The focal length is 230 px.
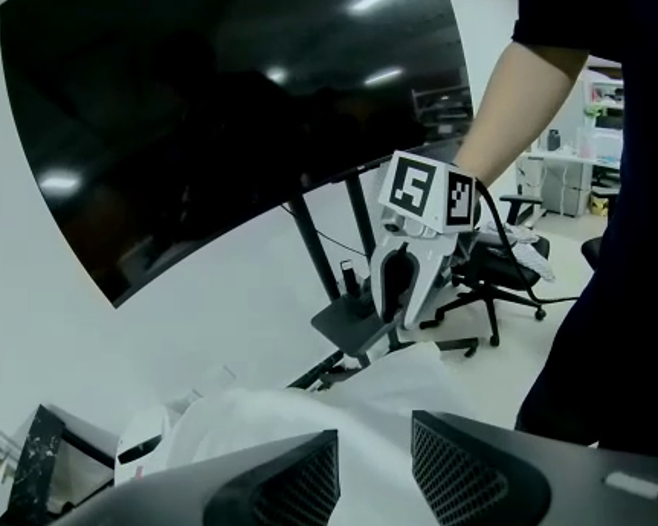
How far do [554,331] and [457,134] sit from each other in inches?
46.18

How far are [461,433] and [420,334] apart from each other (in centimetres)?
131.5

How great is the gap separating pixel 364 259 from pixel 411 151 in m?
0.602

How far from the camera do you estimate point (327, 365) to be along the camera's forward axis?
1199mm

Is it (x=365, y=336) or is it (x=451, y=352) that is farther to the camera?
(x=451, y=352)

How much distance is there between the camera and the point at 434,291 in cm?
24.4

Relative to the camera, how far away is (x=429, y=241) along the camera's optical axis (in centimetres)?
23.9

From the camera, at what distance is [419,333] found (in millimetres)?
1238

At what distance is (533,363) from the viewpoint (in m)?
0.793

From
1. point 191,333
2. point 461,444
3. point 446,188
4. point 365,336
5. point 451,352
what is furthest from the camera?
point 451,352

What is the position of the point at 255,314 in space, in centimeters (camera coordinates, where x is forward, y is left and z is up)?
(98.6, 32.2, -21.7)

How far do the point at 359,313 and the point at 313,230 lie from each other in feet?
0.920

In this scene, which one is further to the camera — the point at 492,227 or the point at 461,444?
the point at 492,227

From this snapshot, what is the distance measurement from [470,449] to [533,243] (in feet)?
4.410

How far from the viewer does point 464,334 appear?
3.627 ft

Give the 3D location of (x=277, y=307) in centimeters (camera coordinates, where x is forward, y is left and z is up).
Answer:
(102.6, 23.5, -19.3)

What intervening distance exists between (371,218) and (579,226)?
2409mm

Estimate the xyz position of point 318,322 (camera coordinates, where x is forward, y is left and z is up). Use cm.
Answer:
(71.6, 3.7, -18.6)

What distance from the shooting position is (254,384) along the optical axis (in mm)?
1046

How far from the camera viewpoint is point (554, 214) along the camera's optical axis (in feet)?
6.218

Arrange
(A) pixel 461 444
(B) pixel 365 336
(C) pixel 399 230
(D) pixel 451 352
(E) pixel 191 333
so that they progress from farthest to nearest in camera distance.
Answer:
(D) pixel 451 352, (E) pixel 191 333, (B) pixel 365 336, (C) pixel 399 230, (A) pixel 461 444

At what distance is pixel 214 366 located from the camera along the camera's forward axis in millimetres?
936

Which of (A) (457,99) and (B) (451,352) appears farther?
(B) (451,352)
